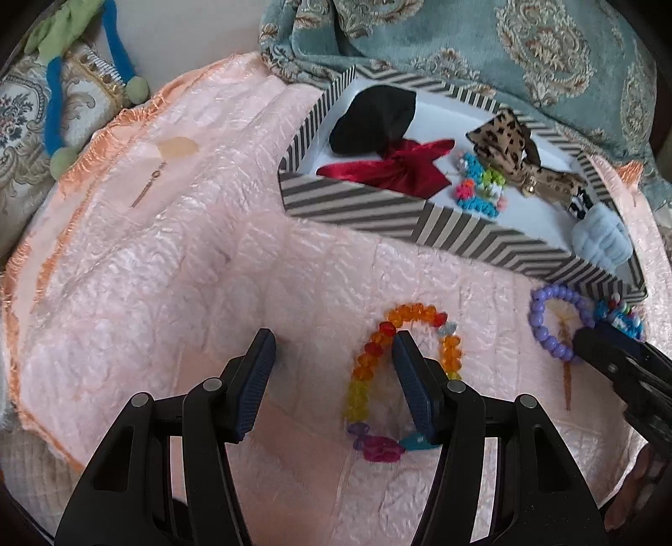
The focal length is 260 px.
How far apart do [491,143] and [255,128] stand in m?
0.192

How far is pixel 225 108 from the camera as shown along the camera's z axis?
24.4 cm

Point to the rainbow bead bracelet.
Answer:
(367, 360)

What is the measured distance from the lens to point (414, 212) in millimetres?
125

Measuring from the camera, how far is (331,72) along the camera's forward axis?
0.270 m

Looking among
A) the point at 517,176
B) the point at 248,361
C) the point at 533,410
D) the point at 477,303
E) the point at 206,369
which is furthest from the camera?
the point at 517,176

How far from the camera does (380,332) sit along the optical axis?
12.2 centimetres

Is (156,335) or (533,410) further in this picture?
(156,335)

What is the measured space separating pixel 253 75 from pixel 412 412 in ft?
1.419

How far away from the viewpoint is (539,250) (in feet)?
0.372

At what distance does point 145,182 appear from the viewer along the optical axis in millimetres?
189

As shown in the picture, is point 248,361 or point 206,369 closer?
point 248,361

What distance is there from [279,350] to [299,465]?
5.6cm

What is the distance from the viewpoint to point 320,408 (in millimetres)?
104

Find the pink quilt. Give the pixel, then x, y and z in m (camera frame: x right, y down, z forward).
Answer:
(168,273), at (-0.085, -0.001, 0.115)

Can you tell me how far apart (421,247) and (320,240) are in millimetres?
60

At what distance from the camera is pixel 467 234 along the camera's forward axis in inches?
4.95

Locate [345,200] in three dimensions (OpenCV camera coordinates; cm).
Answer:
(0.7, -3.9, 13.1)

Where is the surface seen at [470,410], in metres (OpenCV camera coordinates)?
(0.041, 0.040, 0.062)
